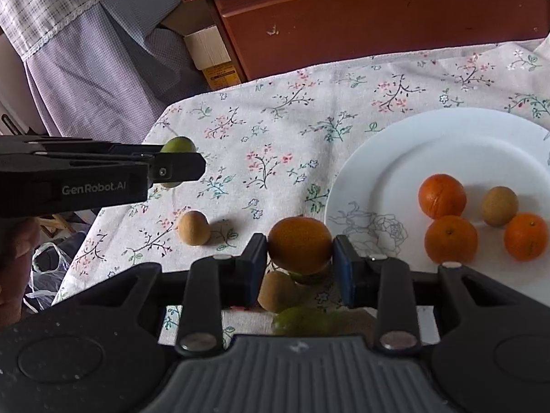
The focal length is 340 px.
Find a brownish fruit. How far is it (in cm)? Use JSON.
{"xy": [298, 243], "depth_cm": 13.9}
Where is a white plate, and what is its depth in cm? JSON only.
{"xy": [485, 148], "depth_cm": 25.0}
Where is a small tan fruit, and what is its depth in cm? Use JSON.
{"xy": [194, 231], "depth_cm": 26.5}
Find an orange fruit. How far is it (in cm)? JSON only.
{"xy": [450, 239], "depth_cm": 18.1}
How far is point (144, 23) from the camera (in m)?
0.528
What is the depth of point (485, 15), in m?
0.317
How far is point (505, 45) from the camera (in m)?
0.325
